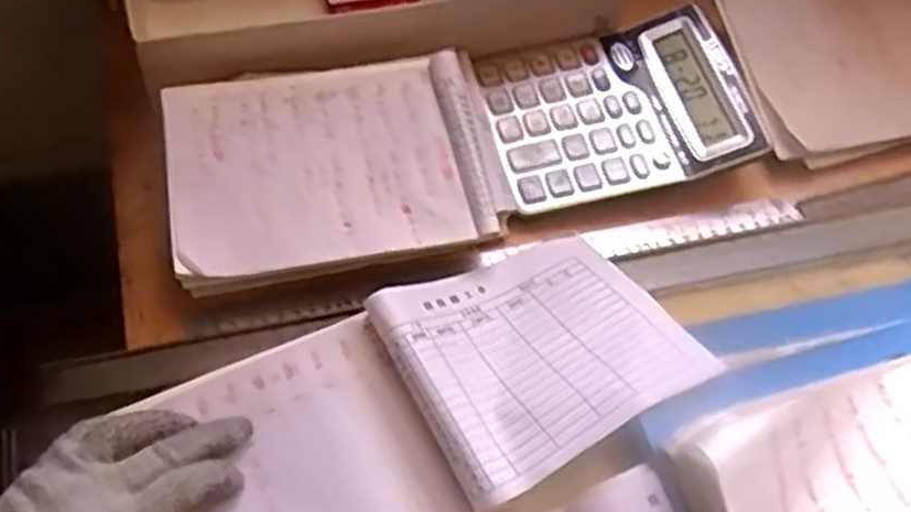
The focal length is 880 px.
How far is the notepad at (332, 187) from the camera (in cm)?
56.3
